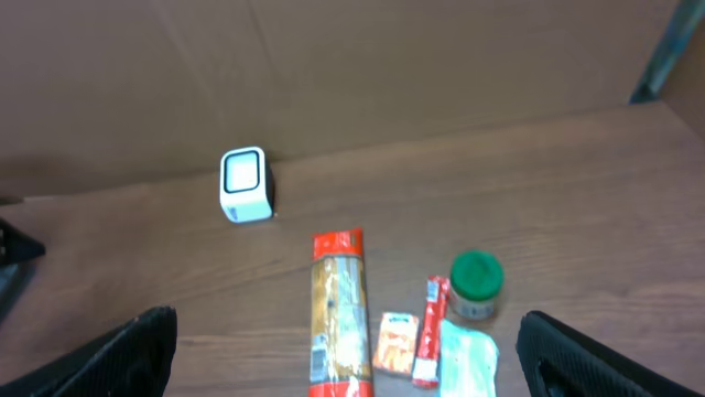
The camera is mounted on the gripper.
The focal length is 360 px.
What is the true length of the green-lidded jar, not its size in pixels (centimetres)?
Roughly 9.4 cm at its longest.
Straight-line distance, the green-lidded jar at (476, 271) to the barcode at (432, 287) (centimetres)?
~9.4 cm
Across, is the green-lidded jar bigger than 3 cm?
yep
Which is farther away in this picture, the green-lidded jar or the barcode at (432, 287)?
Looks like the barcode.
